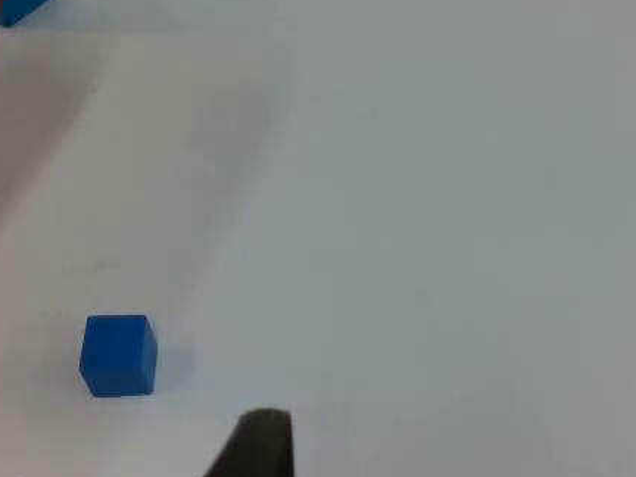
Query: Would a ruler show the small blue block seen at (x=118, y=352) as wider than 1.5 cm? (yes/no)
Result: yes
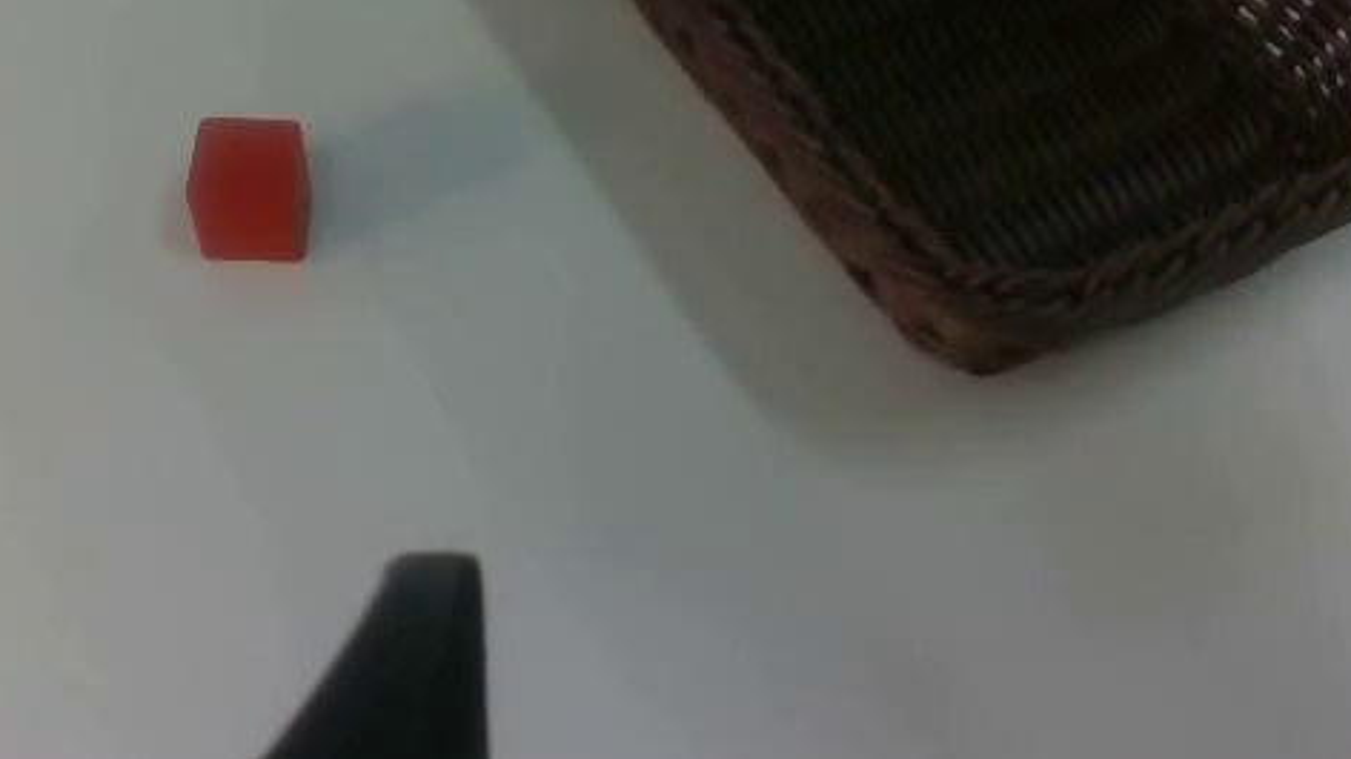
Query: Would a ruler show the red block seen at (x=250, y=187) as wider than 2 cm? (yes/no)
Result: yes
